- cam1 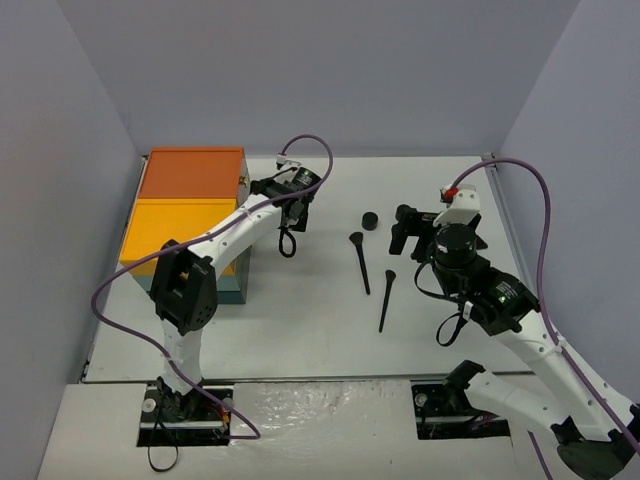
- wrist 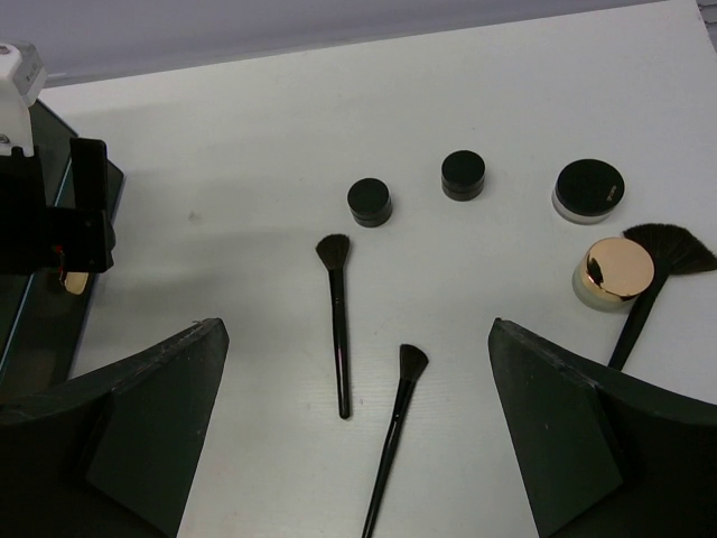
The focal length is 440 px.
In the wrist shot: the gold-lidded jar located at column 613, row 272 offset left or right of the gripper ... 22.0 centimeters to the right
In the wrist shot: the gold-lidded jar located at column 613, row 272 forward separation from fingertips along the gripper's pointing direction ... 16.2 centimeters
